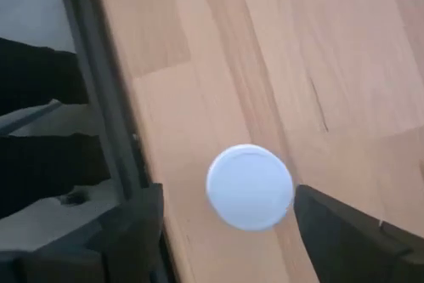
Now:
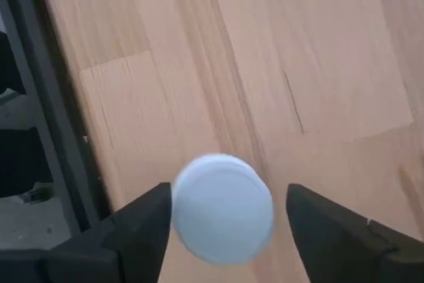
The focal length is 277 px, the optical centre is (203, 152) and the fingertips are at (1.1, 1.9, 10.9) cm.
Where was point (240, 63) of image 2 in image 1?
[270, 70]
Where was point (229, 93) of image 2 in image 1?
[260, 96]
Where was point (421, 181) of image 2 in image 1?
out of view
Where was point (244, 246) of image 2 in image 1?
[267, 216]
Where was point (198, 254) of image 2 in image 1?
[229, 223]
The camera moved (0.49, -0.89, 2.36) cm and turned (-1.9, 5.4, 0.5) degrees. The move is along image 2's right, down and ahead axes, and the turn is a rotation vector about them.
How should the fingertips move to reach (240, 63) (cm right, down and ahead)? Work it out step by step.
Match in image 1: (270, 70)
Lens distortion: small
With the camera's turn undone = (270, 70) rotated by (1.9, -5.4, -0.5) degrees = (243, 61)
Shift in x = 243 - 240 = 3 px, too small to triangulate
Estimated depth ≈ 16.3 cm
Right of the camera = (x - centre x) · depth / focal length = (240 - 203) · 16.3 / 277 = 2.2 cm
Down from the camera = (y - centre y) · depth / focal length = (63 - 152) · 16.3 / 277 = -5.2 cm
Offset = (right, down, depth) - fingertips = (2.2, -5.2, 16.3) - (1.1, 1.9, 10.9) = (1.1, -7.1, 5.4) cm
Between the fingers? no
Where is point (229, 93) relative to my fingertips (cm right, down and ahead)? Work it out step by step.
Match in image 1: (260, 96)
Lens distortion: small
With the camera's turn undone = (260, 96) rotated by (1.9, -5.4, -0.5) degrees = (233, 87)
Shift in y = 87 - 93 = -6 px, too small to triangulate
Estimated depth ≈ 16.4 cm
Right of the camera = (x - centre x) · depth / focal length = (229 - 203) · 16.4 / 277 = 1.5 cm
Down from the camera = (y - centre y) · depth / focal length = (93 - 152) · 16.4 / 277 = -3.5 cm
Offset = (right, down, depth) - fingertips = (1.5, -3.5, 16.4) - (1.1, 1.9, 10.9) = (0.4, -5.4, 5.5) cm
Between the fingers? no
